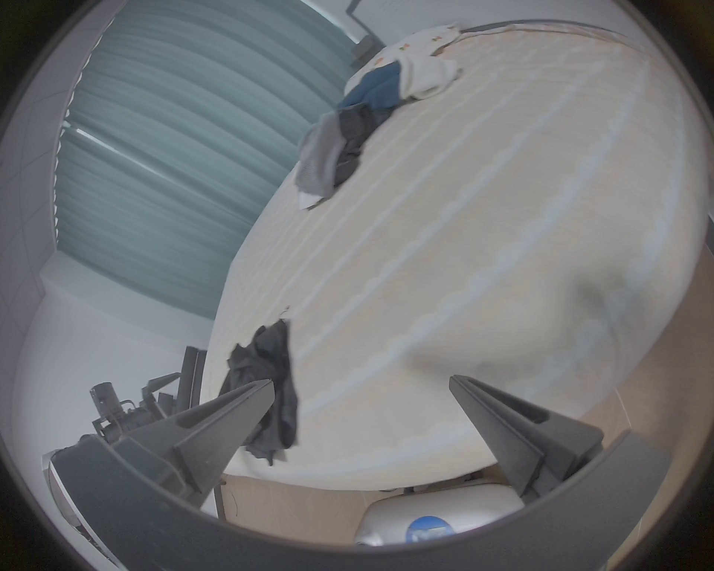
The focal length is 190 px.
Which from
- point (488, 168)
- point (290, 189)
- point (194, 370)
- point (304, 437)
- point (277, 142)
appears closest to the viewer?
point (488, 168)

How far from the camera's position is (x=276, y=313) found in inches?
14.72

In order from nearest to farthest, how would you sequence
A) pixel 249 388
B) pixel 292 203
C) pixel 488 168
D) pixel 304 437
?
1. pixel 249 388
2. pixel 488 168
3. pixel 304 437
4. pixel 292 203

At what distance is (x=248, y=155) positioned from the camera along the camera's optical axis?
47.46 inches

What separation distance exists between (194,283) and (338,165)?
236.4 cm

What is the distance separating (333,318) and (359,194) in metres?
0.214

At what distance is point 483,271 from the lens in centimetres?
13.1

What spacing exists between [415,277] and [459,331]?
0.064 metres

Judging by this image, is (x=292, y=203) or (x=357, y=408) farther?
(x=292, y=203)

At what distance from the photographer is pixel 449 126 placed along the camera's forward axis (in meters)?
0.215

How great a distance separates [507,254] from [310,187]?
382 mm

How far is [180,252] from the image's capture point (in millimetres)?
1526

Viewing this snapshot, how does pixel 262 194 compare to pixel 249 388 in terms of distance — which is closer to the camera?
pixel 249 388

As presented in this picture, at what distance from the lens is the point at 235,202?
1421 millimetres

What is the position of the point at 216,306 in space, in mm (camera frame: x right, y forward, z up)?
(-1804, 2153, -263)

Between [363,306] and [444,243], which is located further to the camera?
[363,306]

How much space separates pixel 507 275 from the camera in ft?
0.383

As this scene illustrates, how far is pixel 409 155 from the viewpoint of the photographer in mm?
255

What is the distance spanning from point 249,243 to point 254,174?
71.4 centimetres

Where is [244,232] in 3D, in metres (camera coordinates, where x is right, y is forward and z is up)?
(-1.058, 1.636, 0.502)

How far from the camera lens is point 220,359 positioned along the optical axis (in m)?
0.637

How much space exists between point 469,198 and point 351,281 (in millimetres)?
160

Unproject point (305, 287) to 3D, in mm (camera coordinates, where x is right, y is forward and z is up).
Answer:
(-88, 324, -3)
